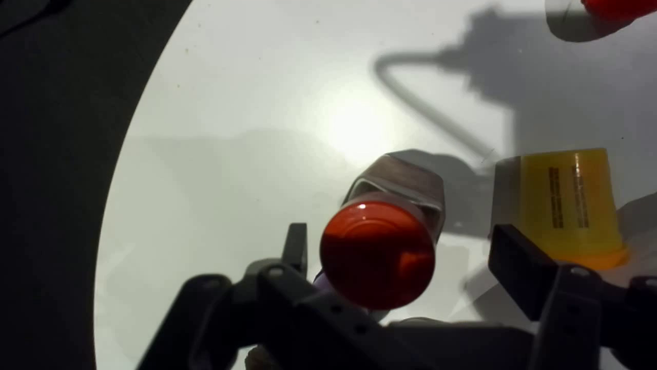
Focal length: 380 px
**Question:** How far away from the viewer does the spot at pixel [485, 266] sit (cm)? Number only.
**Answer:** 23.8

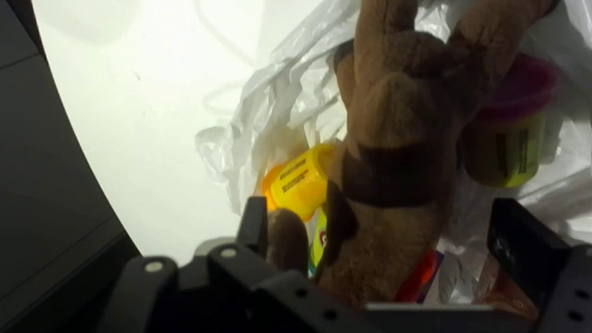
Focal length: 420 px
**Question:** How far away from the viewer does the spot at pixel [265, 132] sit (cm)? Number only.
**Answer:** 30.2

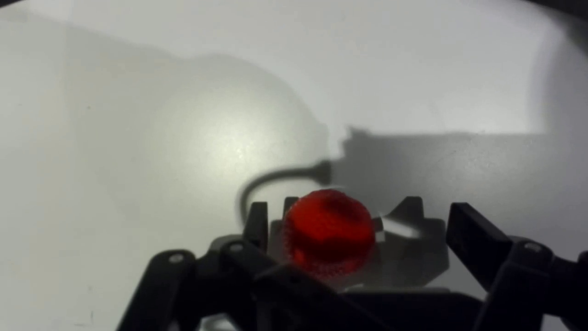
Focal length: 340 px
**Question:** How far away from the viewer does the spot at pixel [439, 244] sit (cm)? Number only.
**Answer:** 18.7

